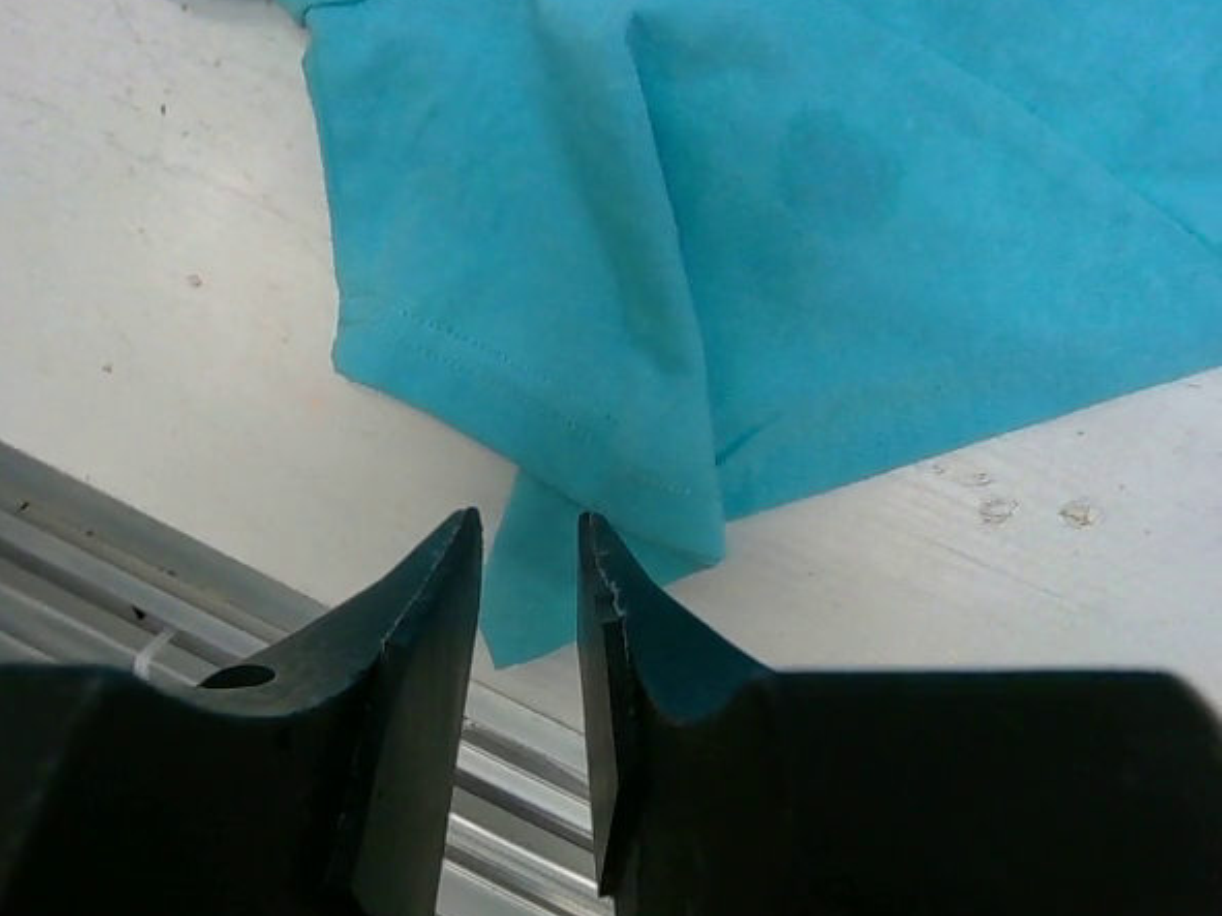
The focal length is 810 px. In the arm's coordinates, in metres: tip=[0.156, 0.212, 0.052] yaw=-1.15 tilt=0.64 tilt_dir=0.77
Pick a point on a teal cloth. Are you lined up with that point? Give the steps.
Teal cloth: at (732, 226)
Spot straight below the gripper: (569, 479)
Error right in the image ≈ 0.032 m
Error up in the image ≈ 0.055 m
Image right, in the arm's axes = (cos(yaw), sin(yaw)) = (cos(-1.15), sin(-1.15)) = (0.408, -0.913)
Image up, in the arm's axes = (-sin(yaw), cos(yaw)) = (0.913, 0.408)
Move = error right · image right + error up · image up = 0.032 · (0.408, -0.913) + 0.055 · (0.913, 0.408) = (0.063, -0.007) m
New position = tip + move = (0.156, 0.212) + (0.063, -0.007) = (0.219, 0.205) m
Distance to move = √(0.063² + (-0.007)²) = 0.063 m
Lined up (within 0.02 m)? 0.063 ≥ 0.02, so no
